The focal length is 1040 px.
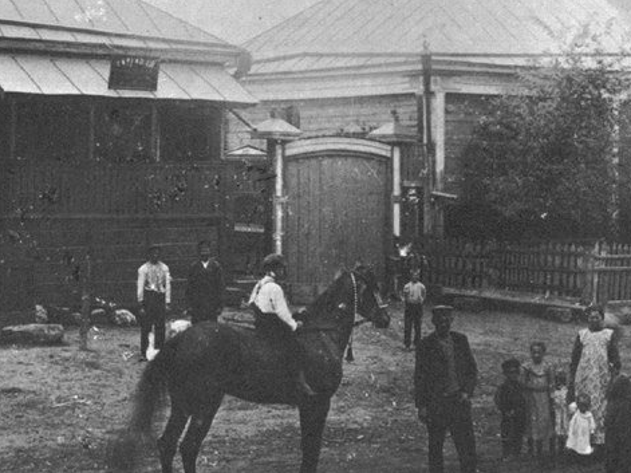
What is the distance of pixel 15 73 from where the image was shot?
10443 mm

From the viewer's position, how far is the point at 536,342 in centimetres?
1067

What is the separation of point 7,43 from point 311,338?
4.58 m

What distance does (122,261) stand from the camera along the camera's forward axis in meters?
9.39

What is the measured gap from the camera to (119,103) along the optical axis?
10.4 meters

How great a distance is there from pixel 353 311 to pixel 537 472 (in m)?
2.48

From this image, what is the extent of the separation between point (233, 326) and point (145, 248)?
4.51ft

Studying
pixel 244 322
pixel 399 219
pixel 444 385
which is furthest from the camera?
pixel 399 219

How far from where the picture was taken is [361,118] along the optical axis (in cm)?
1616

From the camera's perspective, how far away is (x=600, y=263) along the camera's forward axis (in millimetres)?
12859

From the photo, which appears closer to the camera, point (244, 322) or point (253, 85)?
point (244, 322)

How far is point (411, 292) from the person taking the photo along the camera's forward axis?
35.5 feet

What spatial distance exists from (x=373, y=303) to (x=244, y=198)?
345 cm

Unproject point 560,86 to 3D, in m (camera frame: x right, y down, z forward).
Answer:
(3.53, -2.16, 14.77)

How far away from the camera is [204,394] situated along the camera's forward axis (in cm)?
828

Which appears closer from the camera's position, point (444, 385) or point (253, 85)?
point (444, 385)

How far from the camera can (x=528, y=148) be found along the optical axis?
15361 millimetres

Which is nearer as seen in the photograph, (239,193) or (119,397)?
(119,397)

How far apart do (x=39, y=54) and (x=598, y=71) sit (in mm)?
8155

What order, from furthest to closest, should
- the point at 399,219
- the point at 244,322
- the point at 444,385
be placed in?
the point at 399,219
the point at 244,322
the point at 444,385

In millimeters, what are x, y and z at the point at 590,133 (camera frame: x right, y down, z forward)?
(3905, -1468, 14558)

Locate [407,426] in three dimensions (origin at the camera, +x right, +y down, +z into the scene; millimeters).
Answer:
(871, 1791, 9711)

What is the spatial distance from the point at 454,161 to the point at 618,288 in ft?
16.2
